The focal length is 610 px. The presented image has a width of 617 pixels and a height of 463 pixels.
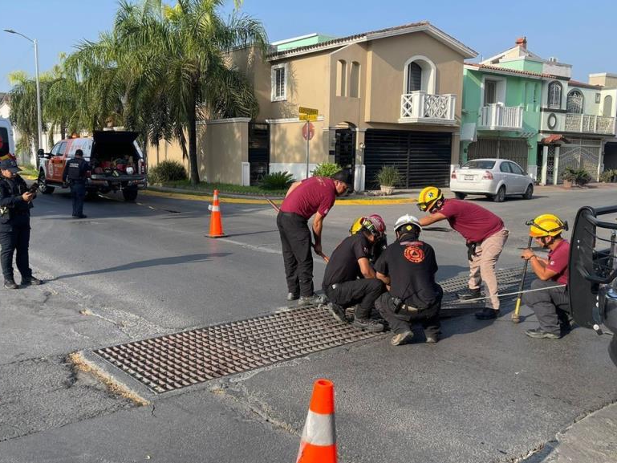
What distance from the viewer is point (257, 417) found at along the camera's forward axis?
3862 mm

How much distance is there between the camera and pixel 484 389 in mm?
4394

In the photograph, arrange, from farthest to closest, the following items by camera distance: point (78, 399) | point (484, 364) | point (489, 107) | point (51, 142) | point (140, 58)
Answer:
point (51, 142) > point (489, 107) > point (140, 58) > point (484, 364) > point (78, 399)

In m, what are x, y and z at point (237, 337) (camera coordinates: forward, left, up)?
(5.47, 0.64, -0.95)

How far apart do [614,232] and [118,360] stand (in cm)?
378

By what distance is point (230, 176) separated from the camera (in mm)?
24585

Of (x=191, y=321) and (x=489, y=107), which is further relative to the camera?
(x=489, y=107)

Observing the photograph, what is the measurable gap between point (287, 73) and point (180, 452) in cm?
2210

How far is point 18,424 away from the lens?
370 centimetres

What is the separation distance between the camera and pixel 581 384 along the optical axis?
4.54m

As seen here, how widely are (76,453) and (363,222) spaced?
11.1ft

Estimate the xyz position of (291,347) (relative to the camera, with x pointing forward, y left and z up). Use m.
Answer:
(5.25, 0.15, -0.99)

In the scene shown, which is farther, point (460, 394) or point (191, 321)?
point (191, 321)

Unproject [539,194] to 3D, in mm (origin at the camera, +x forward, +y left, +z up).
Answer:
(24966, -9255, 1481)

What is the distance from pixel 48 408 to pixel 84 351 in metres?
1.07

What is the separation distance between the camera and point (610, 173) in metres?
34.8

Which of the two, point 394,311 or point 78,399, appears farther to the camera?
point 394,311

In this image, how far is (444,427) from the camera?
3.79 m

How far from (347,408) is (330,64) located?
1952cm

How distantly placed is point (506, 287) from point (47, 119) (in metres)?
33.3

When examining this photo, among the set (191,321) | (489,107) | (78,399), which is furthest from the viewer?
(489,107)

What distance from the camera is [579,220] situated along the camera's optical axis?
4.29 metres

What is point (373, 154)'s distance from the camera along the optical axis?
2443 cm
